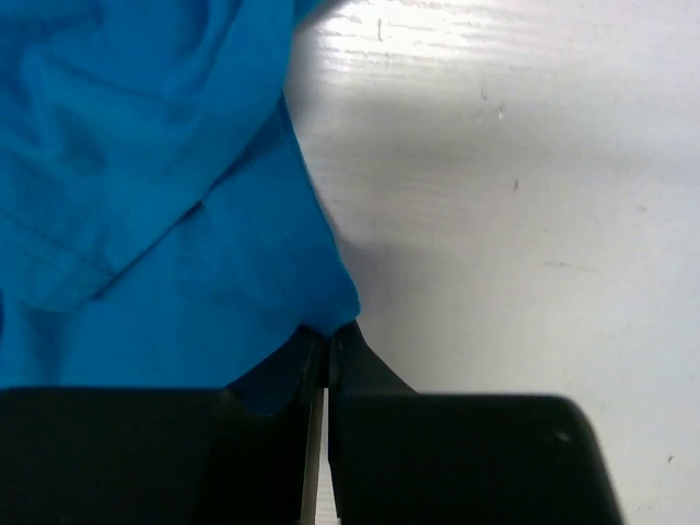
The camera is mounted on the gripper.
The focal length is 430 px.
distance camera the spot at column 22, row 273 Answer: Depth: 0.136 m.
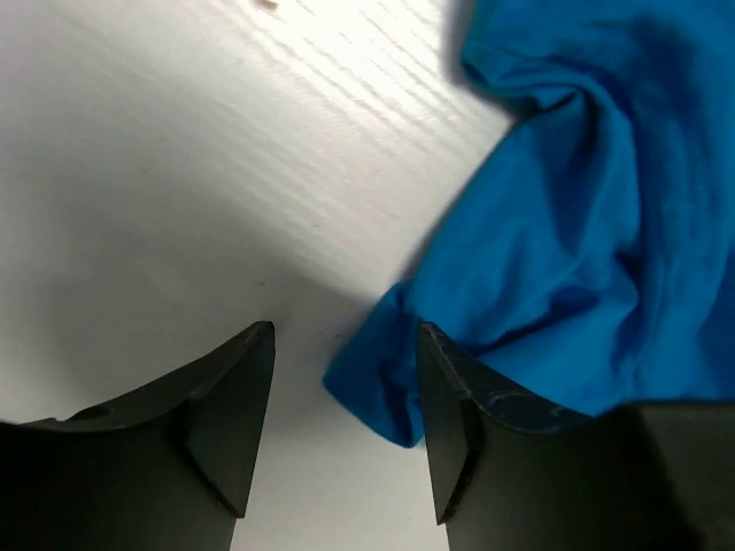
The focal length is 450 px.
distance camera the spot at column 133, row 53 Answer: Depth: 0.108 m.
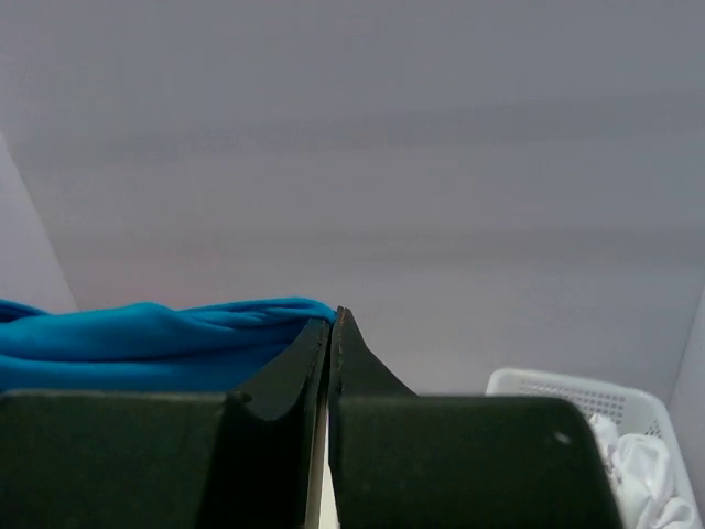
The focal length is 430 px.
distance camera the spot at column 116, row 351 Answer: Depth: 0.150 m.
